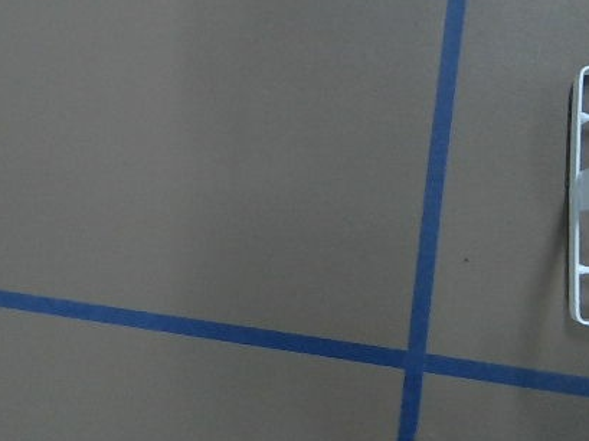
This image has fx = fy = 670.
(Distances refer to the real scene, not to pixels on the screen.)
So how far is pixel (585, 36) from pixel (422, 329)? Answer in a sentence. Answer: The direct distance between pixel (585, 36) and pixel (422, 329) works out to 17.8 centimetres.
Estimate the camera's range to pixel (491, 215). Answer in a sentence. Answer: Pixel (491, 215) has a depth from the camera of 35.2 centimetres.
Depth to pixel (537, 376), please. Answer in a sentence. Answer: Relative to the camera, pixel (537, 376) sits at a depth of 34.6 centimetres.
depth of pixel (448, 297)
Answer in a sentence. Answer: The camera sees pixel (448, 297) at a depth of 35.5 centimetres.
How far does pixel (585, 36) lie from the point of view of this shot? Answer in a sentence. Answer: In this image, the depth of pixel (585, 36) is roughly 34.7 centimetres.
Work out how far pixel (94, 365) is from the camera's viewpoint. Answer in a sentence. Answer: The camera is separated from pixel (94, 365) by 38.9 centimetres.
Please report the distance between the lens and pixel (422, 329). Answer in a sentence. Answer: The distance from the camera to pixel (422, 329) is 35.7 centimetres.
